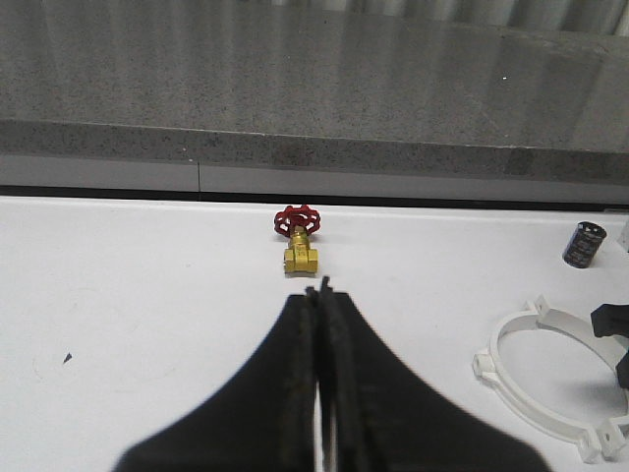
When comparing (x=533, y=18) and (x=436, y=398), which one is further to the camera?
(x=533, y=18)

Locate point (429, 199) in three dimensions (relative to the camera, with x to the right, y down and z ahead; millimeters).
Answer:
(150, -20, 630)

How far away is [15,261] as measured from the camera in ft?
1.57

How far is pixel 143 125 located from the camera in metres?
0.53

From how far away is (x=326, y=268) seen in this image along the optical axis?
1.689 feet

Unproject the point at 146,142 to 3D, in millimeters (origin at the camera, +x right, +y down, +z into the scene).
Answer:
(-187, -80, 537)

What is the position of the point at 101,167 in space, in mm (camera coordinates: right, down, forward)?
(-247, -54, 561)

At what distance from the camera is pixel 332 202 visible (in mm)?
621

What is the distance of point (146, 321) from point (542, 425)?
33.9 cm

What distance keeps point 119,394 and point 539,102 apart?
0.68 metres

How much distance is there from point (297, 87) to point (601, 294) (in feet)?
1.49

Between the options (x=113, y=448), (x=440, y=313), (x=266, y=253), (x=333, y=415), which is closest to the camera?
(x=333, y=415)

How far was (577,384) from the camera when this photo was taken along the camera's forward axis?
0.42m

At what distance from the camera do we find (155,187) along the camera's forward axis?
585 millimetres

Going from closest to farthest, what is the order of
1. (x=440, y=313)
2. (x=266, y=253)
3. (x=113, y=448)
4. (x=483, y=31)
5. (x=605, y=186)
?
(x=113, y=448)
(x=440, y=313)
(x=266, y=253)
(x=605, y=186)
(x=483, y=31)

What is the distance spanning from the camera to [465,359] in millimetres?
434

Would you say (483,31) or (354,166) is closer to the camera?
(354,166)

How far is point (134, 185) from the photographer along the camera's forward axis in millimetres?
581

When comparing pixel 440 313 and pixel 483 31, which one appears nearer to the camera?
pixel 440 313

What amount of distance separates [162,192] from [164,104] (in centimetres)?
10.5

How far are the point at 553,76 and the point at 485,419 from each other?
68.0 centimetres

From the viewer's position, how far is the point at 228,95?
62.3 cm

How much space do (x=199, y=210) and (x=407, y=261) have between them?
9.89 inches
